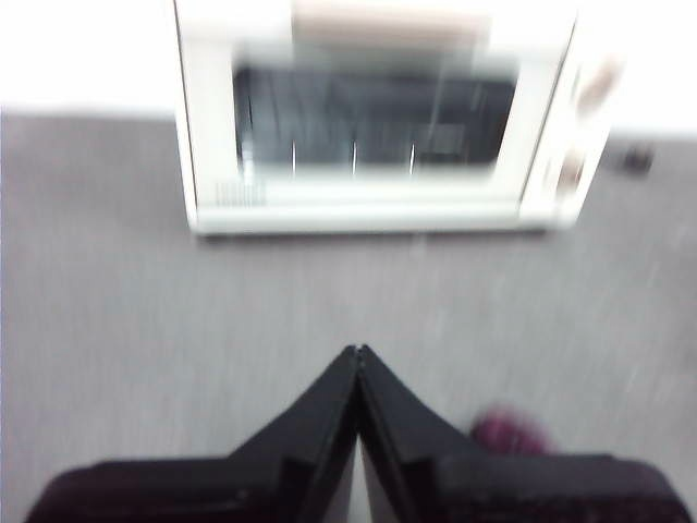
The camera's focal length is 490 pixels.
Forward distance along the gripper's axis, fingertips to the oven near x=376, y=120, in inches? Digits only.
12.0
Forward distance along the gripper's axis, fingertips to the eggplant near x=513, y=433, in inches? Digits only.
5.5
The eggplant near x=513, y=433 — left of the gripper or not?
no
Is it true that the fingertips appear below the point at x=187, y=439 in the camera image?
no
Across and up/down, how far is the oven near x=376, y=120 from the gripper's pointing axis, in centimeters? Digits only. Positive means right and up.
+1.4, +3.9
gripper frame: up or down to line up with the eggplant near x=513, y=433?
down
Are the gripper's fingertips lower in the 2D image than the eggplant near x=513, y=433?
no
